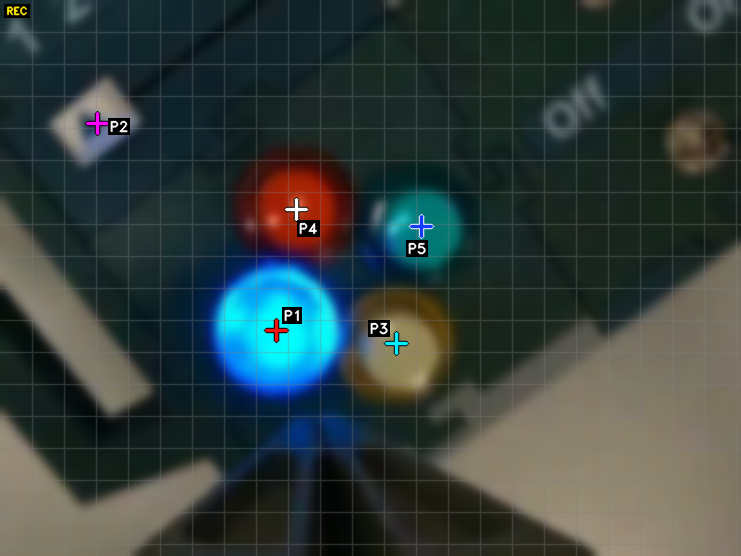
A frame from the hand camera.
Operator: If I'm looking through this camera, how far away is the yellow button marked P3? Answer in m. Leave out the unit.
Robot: 0.217
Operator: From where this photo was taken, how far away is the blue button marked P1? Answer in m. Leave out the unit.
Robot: 0.214
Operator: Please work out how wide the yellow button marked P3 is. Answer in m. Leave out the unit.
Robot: 0.029
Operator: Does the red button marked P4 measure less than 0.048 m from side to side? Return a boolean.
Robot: True
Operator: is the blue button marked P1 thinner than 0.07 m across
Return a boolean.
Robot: True
